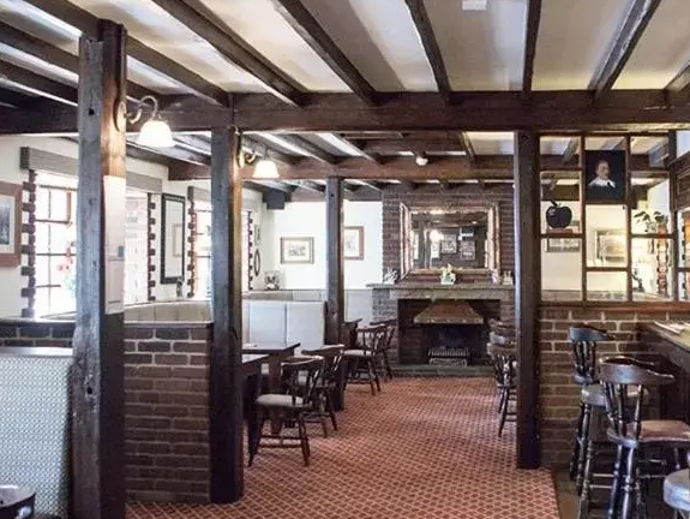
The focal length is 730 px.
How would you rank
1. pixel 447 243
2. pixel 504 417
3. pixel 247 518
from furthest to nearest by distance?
pixel 447 243 > pixel 504 417 > pixel 247 518

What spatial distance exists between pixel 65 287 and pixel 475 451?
3878 millimetres

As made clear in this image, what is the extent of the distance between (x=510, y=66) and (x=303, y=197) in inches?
273

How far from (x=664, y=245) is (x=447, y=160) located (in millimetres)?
2675

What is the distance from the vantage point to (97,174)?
3.28 metres

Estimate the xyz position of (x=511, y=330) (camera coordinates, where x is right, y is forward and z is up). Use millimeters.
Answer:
(1489, 6352, -635)

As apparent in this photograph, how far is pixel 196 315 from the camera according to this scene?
24.8ft

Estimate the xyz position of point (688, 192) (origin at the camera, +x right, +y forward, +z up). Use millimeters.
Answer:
(2663, 5395, 518)

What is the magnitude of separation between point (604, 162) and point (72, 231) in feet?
15.6

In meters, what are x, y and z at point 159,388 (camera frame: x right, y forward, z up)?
(-1.14, 4.68, -0.80)

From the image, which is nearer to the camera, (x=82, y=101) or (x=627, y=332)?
(x=82, y=101)

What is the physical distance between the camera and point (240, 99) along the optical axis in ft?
16.4

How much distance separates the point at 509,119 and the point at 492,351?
233cm

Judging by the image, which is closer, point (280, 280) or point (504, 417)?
point (504, 417)

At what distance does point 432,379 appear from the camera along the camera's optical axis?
9.22 meters

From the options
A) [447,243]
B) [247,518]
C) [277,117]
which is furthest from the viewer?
[447,243]

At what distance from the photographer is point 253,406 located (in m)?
5.64

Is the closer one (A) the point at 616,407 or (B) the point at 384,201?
(A) the point at 616,407

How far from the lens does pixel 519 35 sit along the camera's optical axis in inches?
147

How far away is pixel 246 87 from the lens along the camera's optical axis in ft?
15.9

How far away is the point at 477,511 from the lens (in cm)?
413

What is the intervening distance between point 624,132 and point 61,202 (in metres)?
4.91

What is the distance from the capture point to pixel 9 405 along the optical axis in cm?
329
